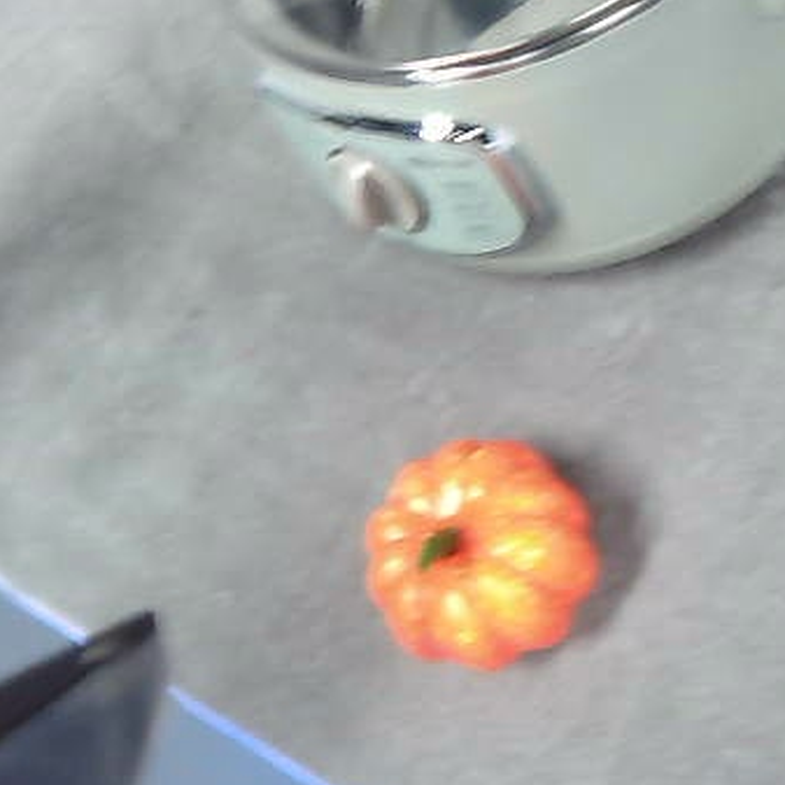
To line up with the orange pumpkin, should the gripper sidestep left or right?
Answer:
left
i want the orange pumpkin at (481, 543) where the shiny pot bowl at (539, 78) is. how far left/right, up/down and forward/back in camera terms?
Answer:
2.0 centimetres to the right, 14.8 centimetres up, 3.0 centimetres back
